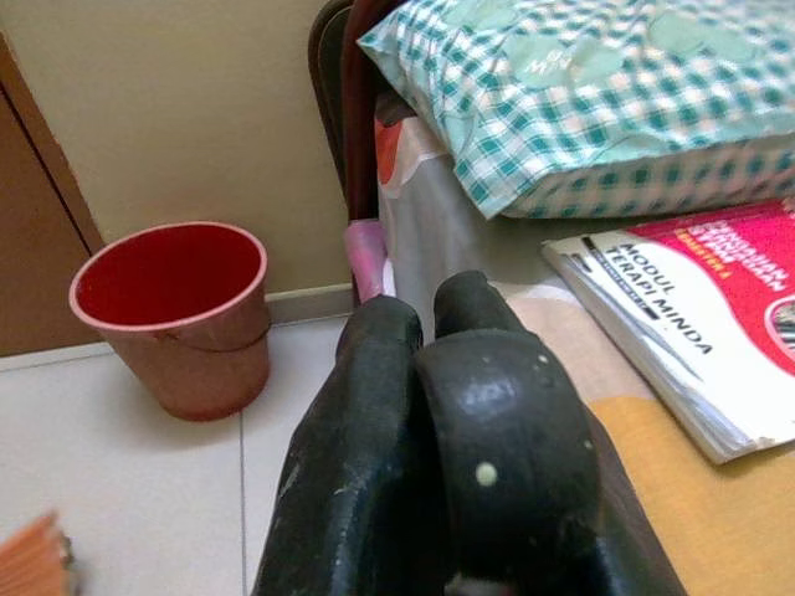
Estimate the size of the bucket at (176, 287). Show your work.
True size ≈ 35.1 cm
Endpoints: (129, 237), (265, 381)
Size in the image = √((265 - 129)² + (381 - 237)²) = 198 px
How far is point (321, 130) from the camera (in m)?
0.85
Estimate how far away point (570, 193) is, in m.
0.38
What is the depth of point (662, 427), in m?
0.30
